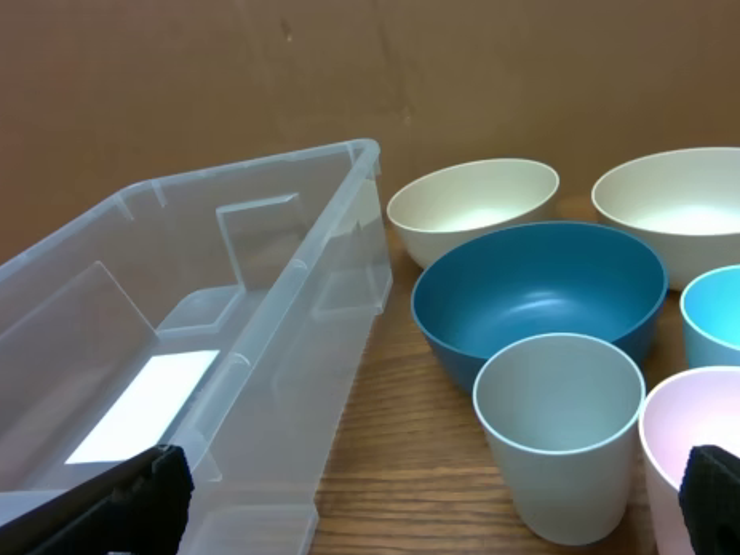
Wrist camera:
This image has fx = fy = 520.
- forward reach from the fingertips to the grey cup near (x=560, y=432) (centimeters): 15.2
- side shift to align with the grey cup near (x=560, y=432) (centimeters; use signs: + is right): 7.1
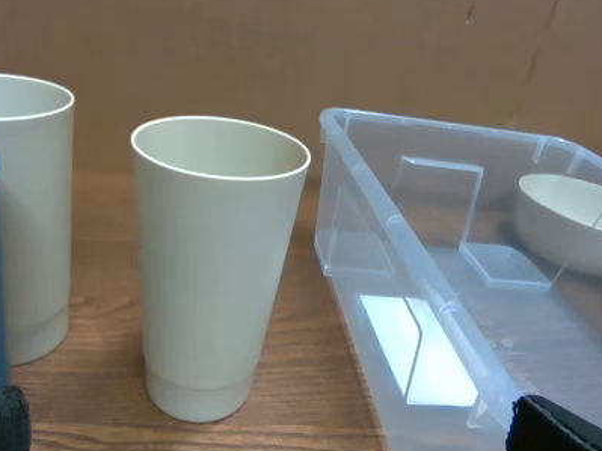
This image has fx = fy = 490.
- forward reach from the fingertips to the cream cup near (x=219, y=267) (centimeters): 13.4
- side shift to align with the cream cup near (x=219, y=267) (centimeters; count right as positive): -2.5
